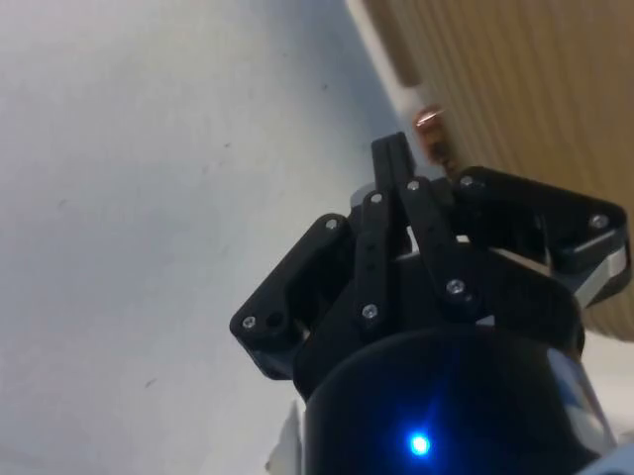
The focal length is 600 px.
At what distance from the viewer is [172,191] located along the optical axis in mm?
493

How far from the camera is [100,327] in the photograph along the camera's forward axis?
56.8 cm

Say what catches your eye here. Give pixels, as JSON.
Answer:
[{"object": "handle", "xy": [429, 126]}]

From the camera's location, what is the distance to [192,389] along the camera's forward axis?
24.71 inches

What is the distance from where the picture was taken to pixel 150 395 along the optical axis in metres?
0.627

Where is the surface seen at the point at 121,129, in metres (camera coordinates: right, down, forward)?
(-0.150, -0.090, 0.459)

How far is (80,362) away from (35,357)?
41 millimetres

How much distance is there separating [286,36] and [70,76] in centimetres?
15.7

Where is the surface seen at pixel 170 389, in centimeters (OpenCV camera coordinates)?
(-15.3, 14.6, 62.5)

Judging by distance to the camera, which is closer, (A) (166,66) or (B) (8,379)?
(A) (166,66)

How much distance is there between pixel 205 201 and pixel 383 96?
0.168 m

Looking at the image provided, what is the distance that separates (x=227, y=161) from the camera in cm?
48.2

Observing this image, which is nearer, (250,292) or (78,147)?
(78,147)

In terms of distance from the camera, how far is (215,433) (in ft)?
2.201

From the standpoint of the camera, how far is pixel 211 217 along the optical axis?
20.10 inches

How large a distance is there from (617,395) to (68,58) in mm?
657

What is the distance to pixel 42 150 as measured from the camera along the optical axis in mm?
464

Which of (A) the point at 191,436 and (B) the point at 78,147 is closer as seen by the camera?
(B) the point at 78,147
